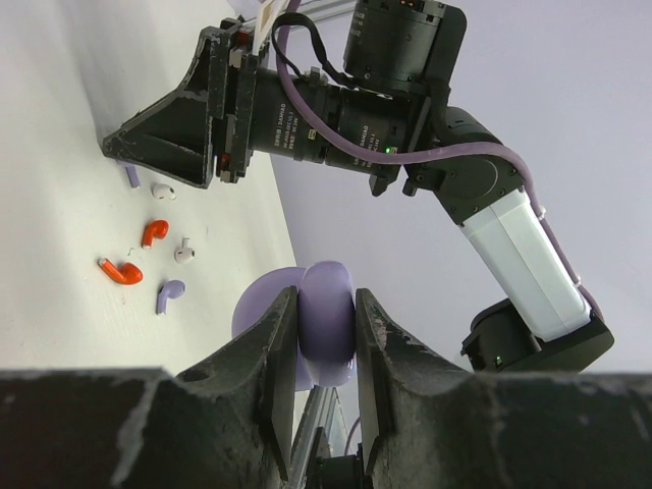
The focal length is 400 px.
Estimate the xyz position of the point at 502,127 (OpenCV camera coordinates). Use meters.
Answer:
(0.335, -0.228, 0.776)

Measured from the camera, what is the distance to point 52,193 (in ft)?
0.744

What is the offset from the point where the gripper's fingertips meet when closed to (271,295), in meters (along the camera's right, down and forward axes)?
(-0.022, 0.002, 0.009)

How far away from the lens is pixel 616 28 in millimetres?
733

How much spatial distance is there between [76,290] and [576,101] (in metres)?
0.866

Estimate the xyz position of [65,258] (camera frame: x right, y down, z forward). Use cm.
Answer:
(-15.4, 0.8, 22.6)

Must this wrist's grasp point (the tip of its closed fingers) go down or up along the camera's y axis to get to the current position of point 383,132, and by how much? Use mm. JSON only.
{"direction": "up", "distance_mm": 95}

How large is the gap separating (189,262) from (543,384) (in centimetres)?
36.9

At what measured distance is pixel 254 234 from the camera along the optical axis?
569 millimetres

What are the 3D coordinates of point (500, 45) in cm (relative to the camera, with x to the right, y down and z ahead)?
(32.3, -38.1, 75.6)

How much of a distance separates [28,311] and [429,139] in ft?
0.838

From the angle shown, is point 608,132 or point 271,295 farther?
point 608,132

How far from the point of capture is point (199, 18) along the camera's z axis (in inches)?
21.14

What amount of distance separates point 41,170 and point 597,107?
887 mm

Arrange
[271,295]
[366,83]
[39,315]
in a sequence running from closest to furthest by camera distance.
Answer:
[271,295] < [39,315] < [366,83]

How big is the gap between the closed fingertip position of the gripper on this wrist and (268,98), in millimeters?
164

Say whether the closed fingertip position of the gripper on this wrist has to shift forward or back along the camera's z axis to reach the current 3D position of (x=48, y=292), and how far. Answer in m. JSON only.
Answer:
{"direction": "forward", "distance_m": 0.061}

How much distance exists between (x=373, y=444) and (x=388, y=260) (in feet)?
2.462

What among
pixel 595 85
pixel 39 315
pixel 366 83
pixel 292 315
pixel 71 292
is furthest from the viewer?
pixel 595 85

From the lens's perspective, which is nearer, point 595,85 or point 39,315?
point 39,315

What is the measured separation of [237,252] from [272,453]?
0.436 meters

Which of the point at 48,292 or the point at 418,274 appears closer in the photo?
the point at 48,292

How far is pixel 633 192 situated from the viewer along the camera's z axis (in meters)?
0.769

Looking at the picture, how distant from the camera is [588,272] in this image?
798mm

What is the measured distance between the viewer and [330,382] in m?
0.141

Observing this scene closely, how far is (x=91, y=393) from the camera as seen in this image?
33mm

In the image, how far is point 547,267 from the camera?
1.050ft
